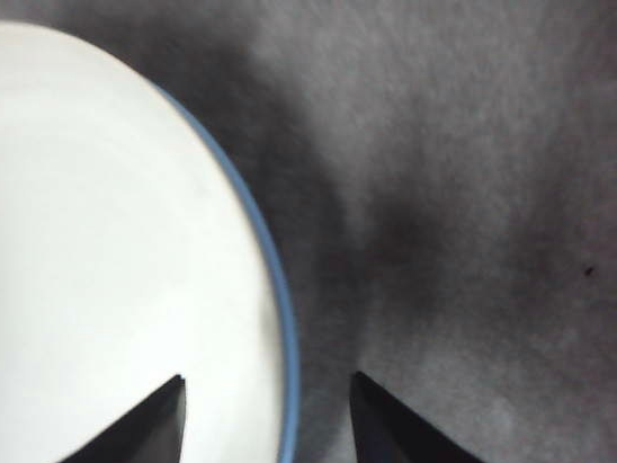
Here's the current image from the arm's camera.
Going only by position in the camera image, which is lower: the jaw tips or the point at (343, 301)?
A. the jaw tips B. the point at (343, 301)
A. the jaw tips
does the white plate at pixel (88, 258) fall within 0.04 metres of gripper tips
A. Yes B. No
B. No
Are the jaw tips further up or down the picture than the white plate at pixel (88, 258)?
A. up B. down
B. down
